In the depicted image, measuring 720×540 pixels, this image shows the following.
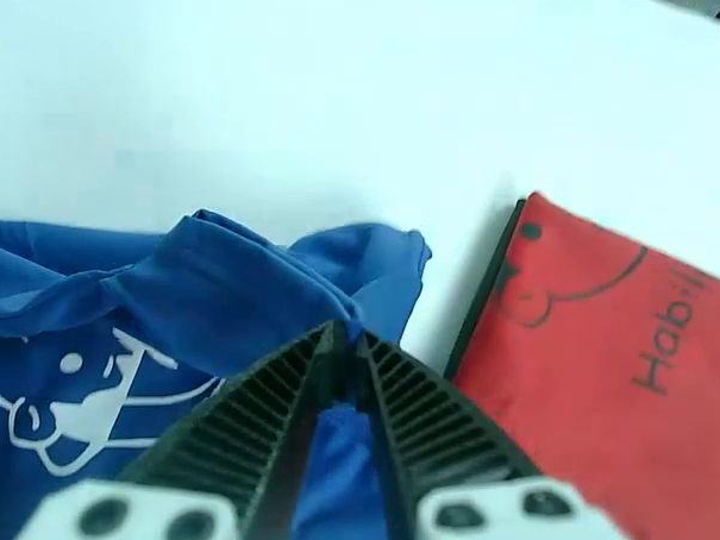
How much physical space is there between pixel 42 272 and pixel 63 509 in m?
0.193

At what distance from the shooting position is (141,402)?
9.31 inches

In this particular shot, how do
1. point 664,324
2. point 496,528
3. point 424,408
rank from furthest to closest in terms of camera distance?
point 664,324, point 424,408, point 496,528

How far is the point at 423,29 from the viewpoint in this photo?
296 millimetres

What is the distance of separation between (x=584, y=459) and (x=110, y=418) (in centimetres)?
20.6

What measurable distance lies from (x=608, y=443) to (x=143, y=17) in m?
0.311

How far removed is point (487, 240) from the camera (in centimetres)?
28.2

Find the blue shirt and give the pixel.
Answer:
(219, 276)

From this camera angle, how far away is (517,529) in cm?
7.0

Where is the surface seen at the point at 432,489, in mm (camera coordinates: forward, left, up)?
(81, -11, -33)

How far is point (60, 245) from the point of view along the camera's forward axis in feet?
0.818

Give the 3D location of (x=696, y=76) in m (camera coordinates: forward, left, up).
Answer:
(0.304, -0.194, 0.111)

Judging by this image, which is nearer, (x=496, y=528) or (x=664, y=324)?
(x=496, y=528)

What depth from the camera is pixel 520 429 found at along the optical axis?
23.1 cm

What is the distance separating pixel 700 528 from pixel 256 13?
0.328m

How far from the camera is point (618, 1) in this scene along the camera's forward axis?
307mm

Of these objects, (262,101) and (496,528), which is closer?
(496,528)

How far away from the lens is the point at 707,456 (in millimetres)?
239
